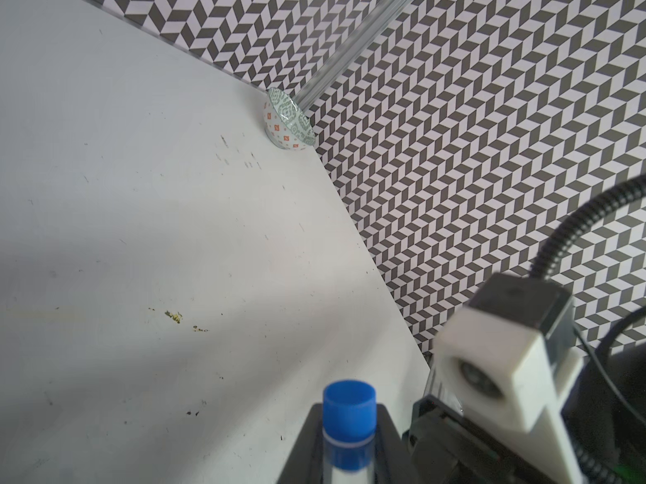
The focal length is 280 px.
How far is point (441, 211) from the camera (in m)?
0.655
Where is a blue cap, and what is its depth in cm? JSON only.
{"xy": [349, 396], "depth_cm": 8.2}
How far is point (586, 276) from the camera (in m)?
0.566
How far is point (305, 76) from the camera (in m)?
0.688
